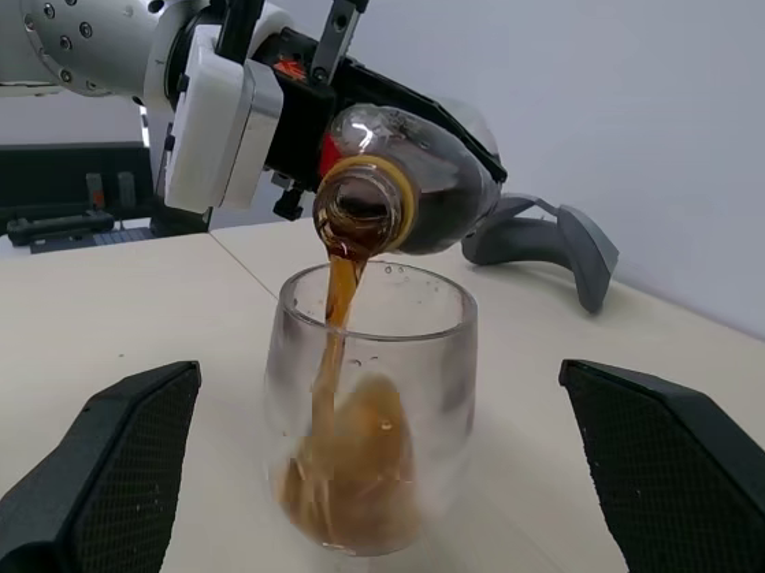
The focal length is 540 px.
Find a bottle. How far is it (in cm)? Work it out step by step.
Position in the image: (405, 189)
Edge pixels: (399, 250), (419, 118)
Apparent span = sqrt((419 - 399)**2 + (250 - 118)**2) = 134 px
Actual span ~ 4.3 cm
Depth = focal length * actual span / apparent span = 540 * 4.3 / 134 = 17.3 cm
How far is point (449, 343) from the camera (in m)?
0.163
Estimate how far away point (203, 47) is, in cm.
16.9
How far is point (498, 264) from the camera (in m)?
0.683
